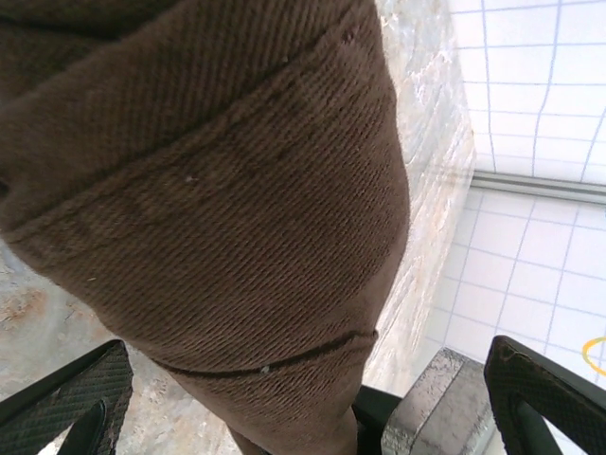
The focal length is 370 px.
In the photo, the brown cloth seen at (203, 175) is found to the left of the gripper.
